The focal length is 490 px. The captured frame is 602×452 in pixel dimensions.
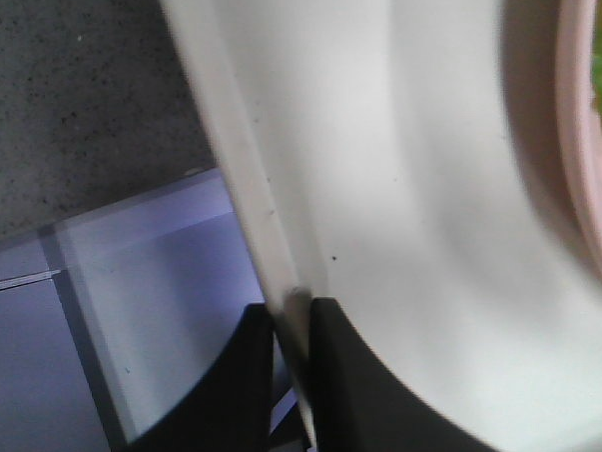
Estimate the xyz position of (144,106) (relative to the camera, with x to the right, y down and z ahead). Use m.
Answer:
(-0.081, -0.062, 0.252)

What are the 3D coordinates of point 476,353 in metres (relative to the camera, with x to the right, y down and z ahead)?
(0.050, 0.036, 0.144)

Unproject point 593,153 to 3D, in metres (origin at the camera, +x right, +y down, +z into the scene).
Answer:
(0.064, -0.016, 0.110)

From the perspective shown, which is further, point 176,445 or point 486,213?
point 486,213

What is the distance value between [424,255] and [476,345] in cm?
3.2

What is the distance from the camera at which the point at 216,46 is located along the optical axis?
0.116 metres

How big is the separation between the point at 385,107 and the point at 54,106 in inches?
7.65

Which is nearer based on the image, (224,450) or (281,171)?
(224,450)

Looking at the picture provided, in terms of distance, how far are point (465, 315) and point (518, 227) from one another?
28mm

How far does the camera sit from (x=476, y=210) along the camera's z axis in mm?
134

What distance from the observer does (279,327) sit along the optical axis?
0.117m

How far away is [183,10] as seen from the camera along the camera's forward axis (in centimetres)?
11.3

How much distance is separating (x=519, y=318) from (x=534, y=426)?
35 millimetres

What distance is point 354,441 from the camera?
6.7 cm

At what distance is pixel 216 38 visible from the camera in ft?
0.380

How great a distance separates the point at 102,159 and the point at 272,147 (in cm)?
15.5

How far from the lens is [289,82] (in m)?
0.120

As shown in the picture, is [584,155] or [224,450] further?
[584,155]

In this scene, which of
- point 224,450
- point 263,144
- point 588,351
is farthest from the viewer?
point 588,351

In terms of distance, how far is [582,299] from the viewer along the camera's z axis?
0.143 m

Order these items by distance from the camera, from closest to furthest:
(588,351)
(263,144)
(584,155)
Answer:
(584,155) → (263,144) → (588,351)

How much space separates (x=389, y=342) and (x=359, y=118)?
6.4cm

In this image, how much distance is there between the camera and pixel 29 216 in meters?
0.248
